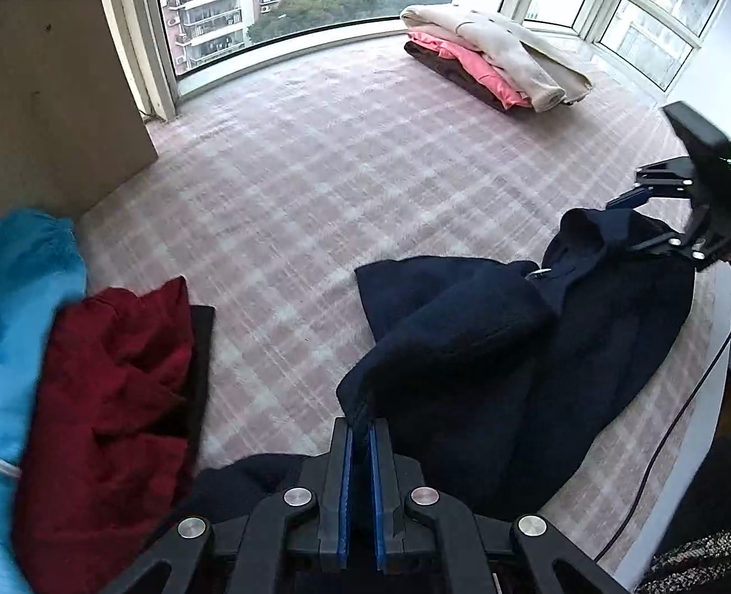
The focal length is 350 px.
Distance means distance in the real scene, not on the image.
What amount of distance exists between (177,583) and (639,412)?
35.3 centimetres

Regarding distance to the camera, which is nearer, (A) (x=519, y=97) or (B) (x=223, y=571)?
(B) (x=223, y=571)

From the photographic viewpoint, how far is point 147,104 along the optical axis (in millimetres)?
320

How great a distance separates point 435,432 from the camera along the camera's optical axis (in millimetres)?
141

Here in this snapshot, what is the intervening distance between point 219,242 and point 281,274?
67 millimetres

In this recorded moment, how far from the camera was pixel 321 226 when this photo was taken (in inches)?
11.32

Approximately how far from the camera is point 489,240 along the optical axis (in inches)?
11.79

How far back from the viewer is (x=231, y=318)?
0.801 feet

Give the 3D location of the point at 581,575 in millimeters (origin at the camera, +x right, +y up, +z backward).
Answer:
(44, -54, -41)

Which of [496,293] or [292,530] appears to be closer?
[292,530]

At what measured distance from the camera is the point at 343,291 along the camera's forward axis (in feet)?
0.859

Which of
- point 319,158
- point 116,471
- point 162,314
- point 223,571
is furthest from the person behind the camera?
point 319,158

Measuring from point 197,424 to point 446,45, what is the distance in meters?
0.564

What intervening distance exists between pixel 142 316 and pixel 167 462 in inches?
3.80

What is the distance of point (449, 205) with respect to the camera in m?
0.312

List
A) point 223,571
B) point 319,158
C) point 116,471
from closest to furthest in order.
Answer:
point 223,571 < point 116,471 < point 319,158

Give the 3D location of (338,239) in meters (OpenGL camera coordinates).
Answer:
(-0.022, 0.048, -0.283)

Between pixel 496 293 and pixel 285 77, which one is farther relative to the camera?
pixel 285 77

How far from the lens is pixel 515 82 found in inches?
14.82

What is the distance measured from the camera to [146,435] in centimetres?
15.6

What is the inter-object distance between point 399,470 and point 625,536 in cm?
28.2

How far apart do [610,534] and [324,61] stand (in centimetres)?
66.6

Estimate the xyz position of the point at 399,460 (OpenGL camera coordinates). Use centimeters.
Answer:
(1.0, -4.6, -9.0)
